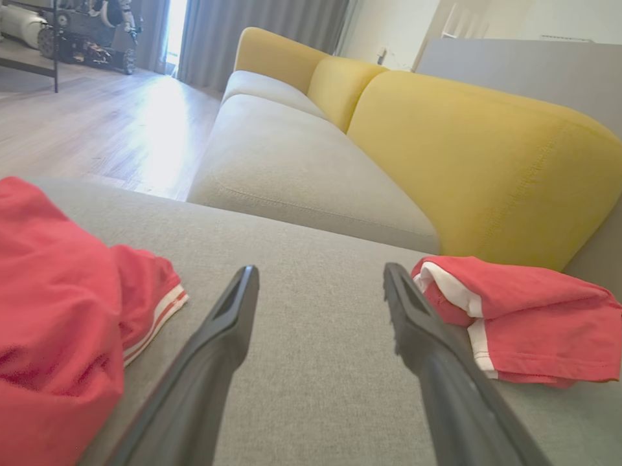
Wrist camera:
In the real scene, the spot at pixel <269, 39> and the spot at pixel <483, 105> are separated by 2.29 meters, point to point.
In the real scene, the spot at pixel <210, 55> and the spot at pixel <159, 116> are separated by 1.65 meters, point to point.
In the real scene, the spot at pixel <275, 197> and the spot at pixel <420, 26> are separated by 1.74 meters, point to point.
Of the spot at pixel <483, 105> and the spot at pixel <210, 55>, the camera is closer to the spot at pixel <483, 105>.
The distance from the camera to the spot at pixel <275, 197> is 0.61 meters.
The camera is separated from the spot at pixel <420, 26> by 1.78 meters.
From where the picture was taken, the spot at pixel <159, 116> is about 2.01 meters away.
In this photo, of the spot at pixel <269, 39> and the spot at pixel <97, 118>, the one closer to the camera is the spot at pixel <97, 118>.
